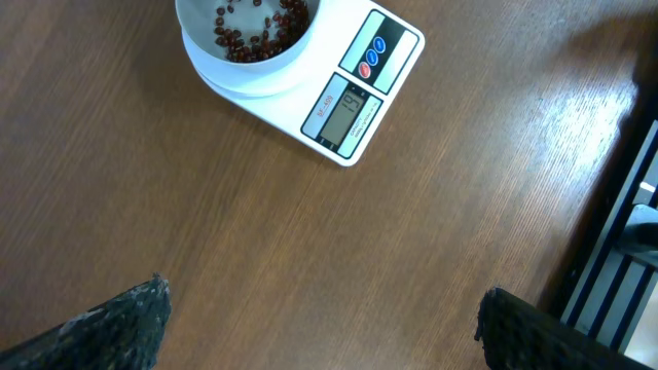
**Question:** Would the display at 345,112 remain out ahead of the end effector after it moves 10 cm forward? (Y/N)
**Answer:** Y

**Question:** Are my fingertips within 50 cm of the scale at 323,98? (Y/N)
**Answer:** Y

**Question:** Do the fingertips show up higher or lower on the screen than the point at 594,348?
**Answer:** The fingertips are higher in the picture.

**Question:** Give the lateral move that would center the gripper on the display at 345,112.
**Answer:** The arm's lateral step to align the jaws with the display at 345,112 is 1.6 cm right.

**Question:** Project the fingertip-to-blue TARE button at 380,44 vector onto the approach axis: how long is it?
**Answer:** The axial distance from the jaws to the blue TARE button at 380,44 is 28.2 cm.

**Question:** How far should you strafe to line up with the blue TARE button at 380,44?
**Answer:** Relative to the jaws, the side-to-side position of the blue TARE button at 380,44 is 5.0 cm right.

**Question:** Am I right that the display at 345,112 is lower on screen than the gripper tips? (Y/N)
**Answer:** N.

